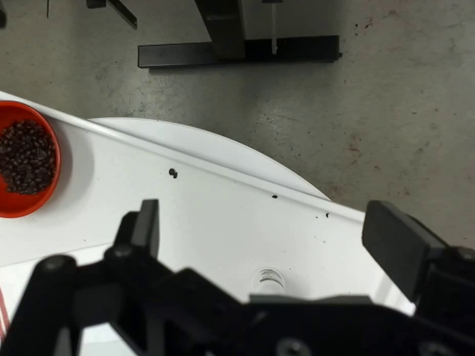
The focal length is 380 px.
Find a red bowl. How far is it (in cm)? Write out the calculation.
Location: (2, 203)
Edges: (7, 101), (7, 217)
Size in the image = 217 - 101 = 116 px
Real size ~ 16.4 cm
Distance from the camera = focal length * real size / size in the image = 380 * 16.4 / 116 = 53.7 cm
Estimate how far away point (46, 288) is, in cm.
9.9
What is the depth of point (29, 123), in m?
0.559
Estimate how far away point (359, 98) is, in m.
1.184
